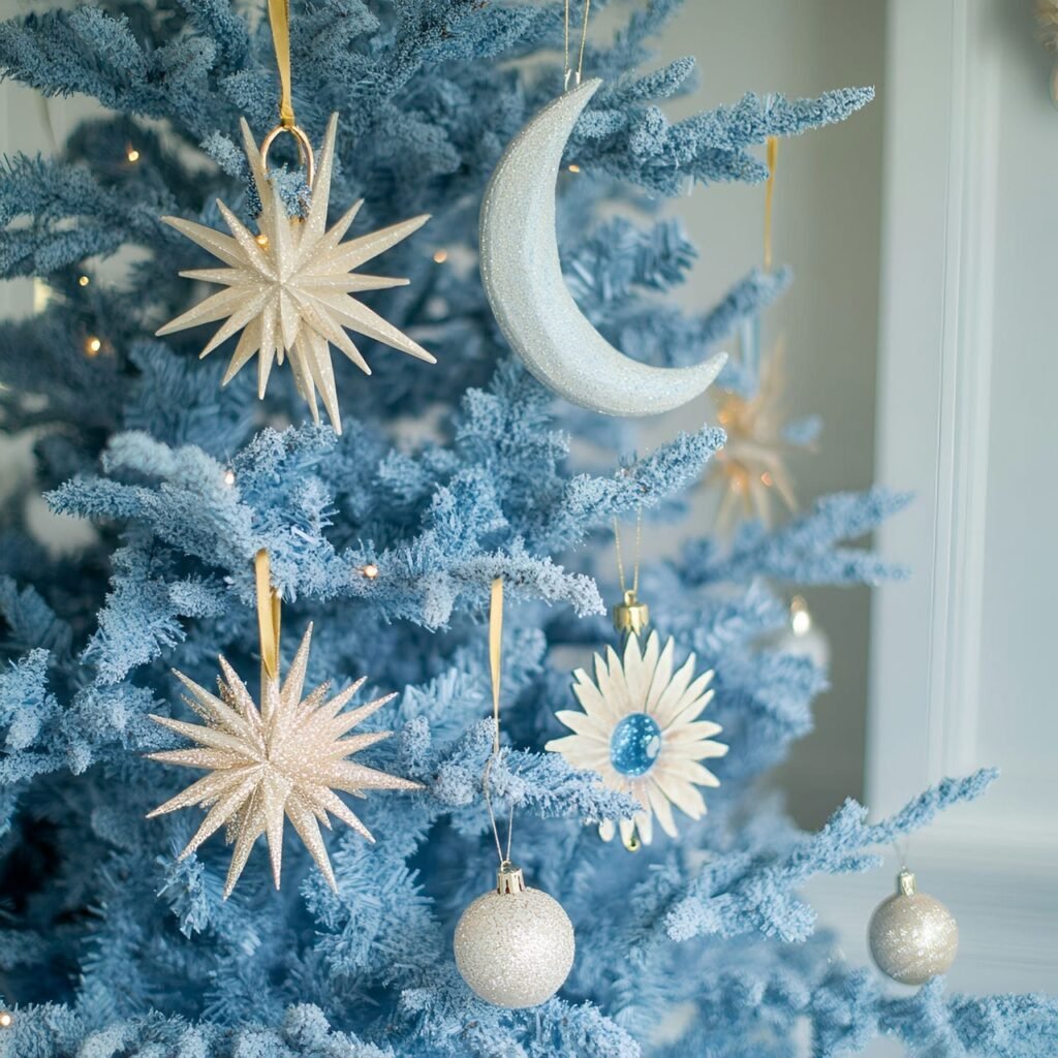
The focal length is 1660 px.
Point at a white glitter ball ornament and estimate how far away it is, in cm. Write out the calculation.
Position in the image: (515, 943)
Endpoints: (509, 863), (519, 1008)
Apparent span = sqrt((519 - 509)^2 + (1008 - 863)^2) = 145 px
True span ≈ 7.3 cm
Depth = focal length * true span / apparent span = 1660 * 7.3 / 145 = 83.6 cm
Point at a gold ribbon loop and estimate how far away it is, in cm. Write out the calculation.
Position in the image: (495, 651)
Endpoints: (495, 752), (497, 577)
Apparent span = sqrt((497 - 495)^2 + (752 - 577)^2) = 175 px
True span ≈ 8.9 cm
Depth = focal length * true span / apparent span = 1660 * 8.9 / 175 = 84.4 cm
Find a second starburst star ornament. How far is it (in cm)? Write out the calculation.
Position in the image: (272, 755)
Endpoints: (266, 556), (275, 885)
Apparent span = sqrt((275 - 266)^2 + (885 - 556)^2) = 329 px
True span ≈ 15.9 cm
Depth = focal length * true span / apparent span = 1660 * 15.9 / 329 = 80.2 cm
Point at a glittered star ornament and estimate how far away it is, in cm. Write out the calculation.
Position in the image: (294, 285)
Endpoints: (244, 121), (339, 432)
Apparent span = sqrt((339 - 244)^2 + (432 - 121)^2) = 325 px
True span ≈ 15.5 cm
Depth = focal length * true span / apparent span = 1660 * 15.5 / 325 = 79.2 cm
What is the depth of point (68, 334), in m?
0.981
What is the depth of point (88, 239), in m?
0.904
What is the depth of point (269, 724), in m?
0.795
